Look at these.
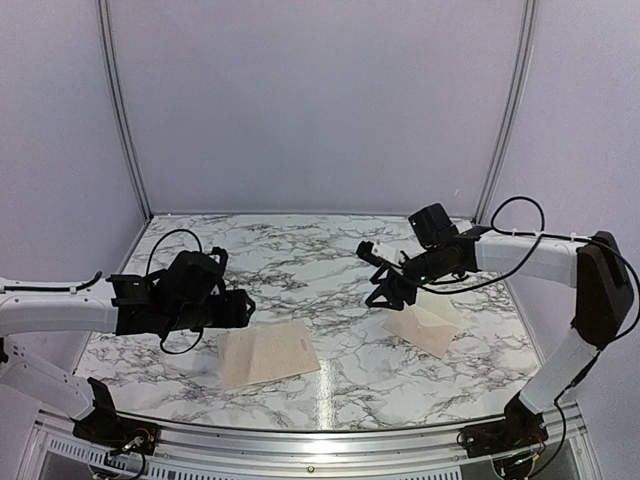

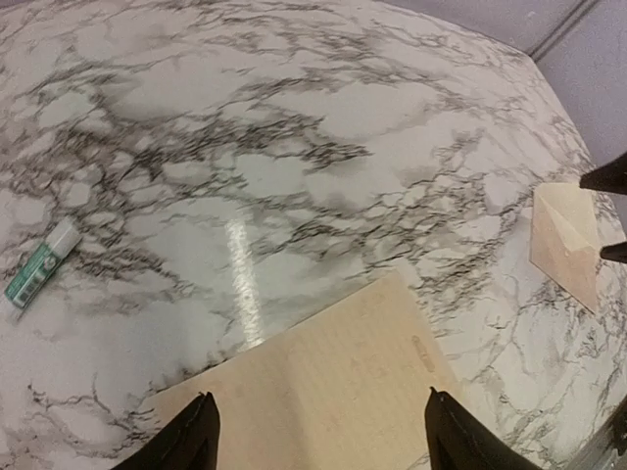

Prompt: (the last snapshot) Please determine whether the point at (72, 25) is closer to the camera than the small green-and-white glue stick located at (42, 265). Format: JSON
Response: {"result": false}

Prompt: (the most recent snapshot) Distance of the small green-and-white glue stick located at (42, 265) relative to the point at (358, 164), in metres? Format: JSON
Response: {"result_m": 0.27}

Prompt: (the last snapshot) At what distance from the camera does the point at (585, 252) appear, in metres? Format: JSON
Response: {"result_m": 0.37}

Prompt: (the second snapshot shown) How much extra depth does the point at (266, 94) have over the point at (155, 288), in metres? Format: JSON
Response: {"result_m": 0.09}

